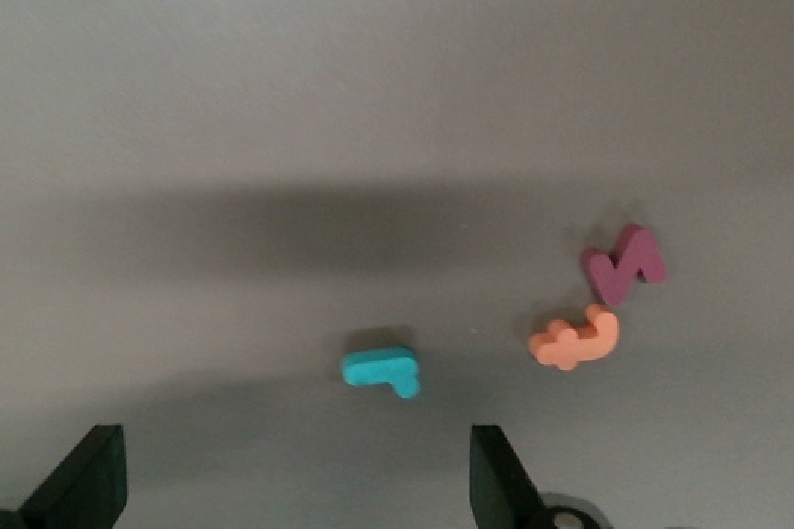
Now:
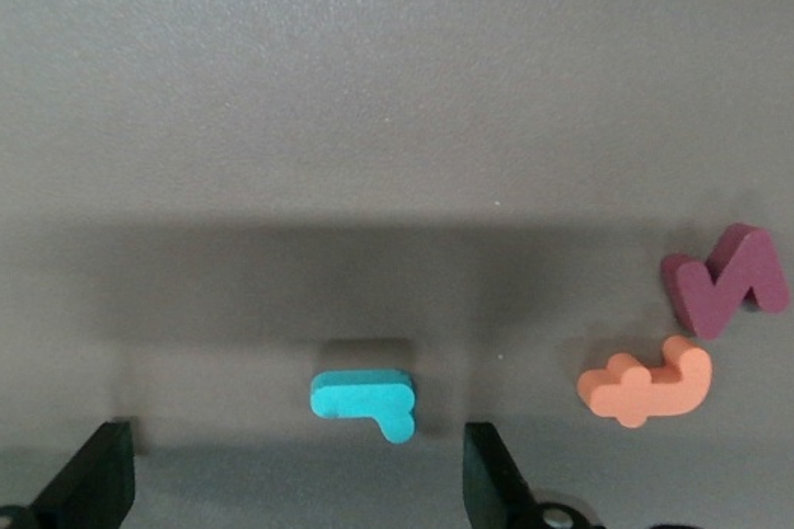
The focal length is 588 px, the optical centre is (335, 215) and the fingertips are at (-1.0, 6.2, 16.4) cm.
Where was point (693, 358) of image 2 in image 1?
[605, 319]
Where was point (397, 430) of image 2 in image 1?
[406, 388]
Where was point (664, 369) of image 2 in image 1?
[586, 328]
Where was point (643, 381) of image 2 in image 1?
[572, 338]
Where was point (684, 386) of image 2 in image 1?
[600, 338]
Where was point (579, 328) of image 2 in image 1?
[528, 305]
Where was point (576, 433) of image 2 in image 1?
[529, 377]
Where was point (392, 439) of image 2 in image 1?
[403, 395]
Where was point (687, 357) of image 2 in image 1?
[601, 318]
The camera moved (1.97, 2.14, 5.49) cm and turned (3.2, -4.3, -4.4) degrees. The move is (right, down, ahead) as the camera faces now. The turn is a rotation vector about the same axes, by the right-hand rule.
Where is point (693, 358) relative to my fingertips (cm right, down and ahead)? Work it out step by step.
Same point in image 1: (605, 319)
Lens distortion: small
Without the rotation = (605, 319) rotated by (-3.2, 4.3, 4.4) degrees = (654, 381)
Parallax in x = 654 - 693 = -39 px
Pixels from centre = 654 - 335 = 319 px
Depth = (focal length · move right - pixels from centre · move ahead) / parallax = (588 · 1.97 - 319 · 5.49) / (-39) = (1158.36 - 1751.31) / (-39) = -592.95 / (-39) = 15.2 cm
Right of the camera = (x - centre x) · depth / focal length = (693 - 335) · 15.2 / 588 = 9.3 cm
Down from the camera = (y - centre y) · depth / focal length = (358 - 215) · 15.2 / 588 = 3.7 cm
Offset = (right, down, depth) - fingertips = (9.3, 3.7, 15.2) - (-1.0, 6.2, 16.4) = (10.3, -2.5, -1.2) cm
If I closed now, would that point be between the fingertips? no
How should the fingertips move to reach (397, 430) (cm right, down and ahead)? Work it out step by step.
Same point in image 1: (406, 388)
Lens distortion: small
Without the rotation = (406, 388) rotated by (-3.2, 4.3, 4.4) degrees = (438, 433)
Parallax in x = 438 - 397 = 41 px
Pixels from centre = 438 - 335 = 103 px
Depth = (focal length · move right - pixels from centre · move ahead) / parallax = (588 · 1.97 - 103 · 5.49) / 41 = (1158.36 - 565.47) / 41 = 592.89 / 41 = 14.5 cm
Right of the camera = (x - centre x) · depth / focal length = (397 - 335) · 14.5 / 588 = 1.5 cm
Down from the camera = (y - centre y) · depth / focal length = (430 - 215) · 14.5 / 588 = 5.3 cm
Offset = (right, down, depth) - fingertips = (1.5, 5.3, 14.5) - (-1.0, 6.2, 16.4) = (2.5, -0.9, -1.9) cm
If I closed now, would that point be between the fingertips? maybe
